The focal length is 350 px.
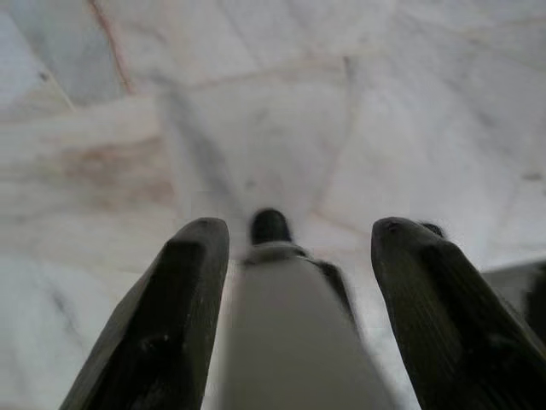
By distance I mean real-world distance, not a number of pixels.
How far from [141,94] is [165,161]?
0.130m

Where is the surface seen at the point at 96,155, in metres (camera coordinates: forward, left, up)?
(0.628, 0.321, 0.085)

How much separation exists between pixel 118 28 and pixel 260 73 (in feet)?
0.893

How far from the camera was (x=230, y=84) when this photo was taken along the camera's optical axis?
0.620 metres

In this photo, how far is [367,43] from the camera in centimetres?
61.8

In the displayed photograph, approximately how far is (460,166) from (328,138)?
246 millimetres

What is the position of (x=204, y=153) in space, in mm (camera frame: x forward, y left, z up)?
(622, 123, 87)

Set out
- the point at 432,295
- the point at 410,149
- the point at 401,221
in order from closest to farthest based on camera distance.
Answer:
the point at 432,295
the point at 401,221
the point at 410,149

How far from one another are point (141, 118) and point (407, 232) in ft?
2.046

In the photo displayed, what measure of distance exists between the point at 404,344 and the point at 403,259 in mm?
21

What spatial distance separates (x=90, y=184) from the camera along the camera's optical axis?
630 millimetres

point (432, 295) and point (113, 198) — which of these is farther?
point (113, 198)

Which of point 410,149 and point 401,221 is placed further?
point 410,149

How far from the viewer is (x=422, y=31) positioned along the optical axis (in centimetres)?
61.9

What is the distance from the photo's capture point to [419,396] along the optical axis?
0.073 meters

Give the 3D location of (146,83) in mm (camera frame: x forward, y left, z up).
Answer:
(623, 228, 214)

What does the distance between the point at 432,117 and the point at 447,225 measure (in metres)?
0.196

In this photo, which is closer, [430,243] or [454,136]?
[430,243]

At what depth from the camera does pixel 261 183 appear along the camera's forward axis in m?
0.620

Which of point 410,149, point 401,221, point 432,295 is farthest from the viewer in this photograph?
point 410,149

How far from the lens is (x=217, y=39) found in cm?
62.2

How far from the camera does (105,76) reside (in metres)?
0.625

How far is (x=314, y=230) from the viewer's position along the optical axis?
619mm
